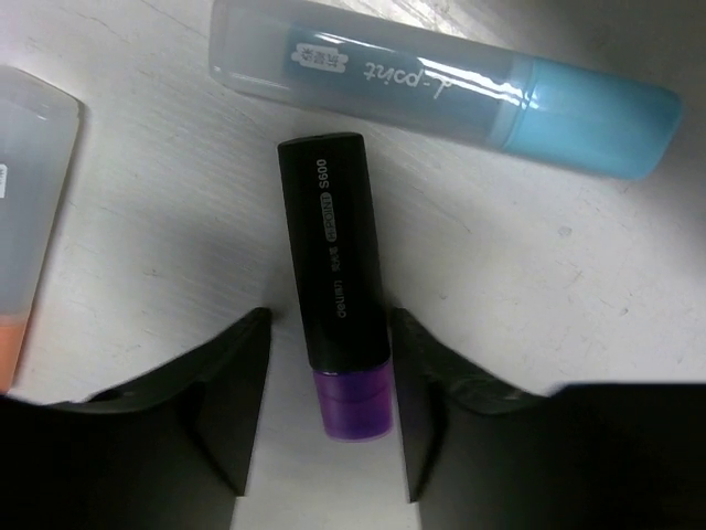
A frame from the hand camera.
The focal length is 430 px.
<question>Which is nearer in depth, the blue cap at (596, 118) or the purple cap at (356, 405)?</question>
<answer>blue cap</answer>
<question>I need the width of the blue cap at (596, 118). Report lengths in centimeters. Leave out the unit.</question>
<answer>2.3</answer>
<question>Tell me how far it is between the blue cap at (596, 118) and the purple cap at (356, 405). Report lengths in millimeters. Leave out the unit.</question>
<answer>110</answer>
